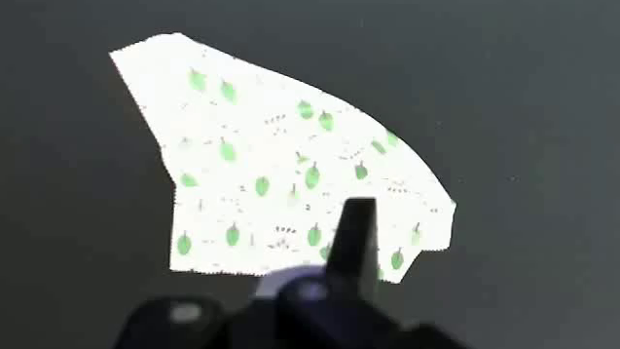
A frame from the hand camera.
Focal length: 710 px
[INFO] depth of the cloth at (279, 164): 60.2 cm
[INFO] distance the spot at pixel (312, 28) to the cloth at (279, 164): 11.5 cm
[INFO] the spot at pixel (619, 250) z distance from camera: 65.8 cm
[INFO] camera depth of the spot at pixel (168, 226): 62.1 cm
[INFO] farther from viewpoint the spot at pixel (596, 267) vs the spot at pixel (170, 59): the spot at pixel (596, 267)
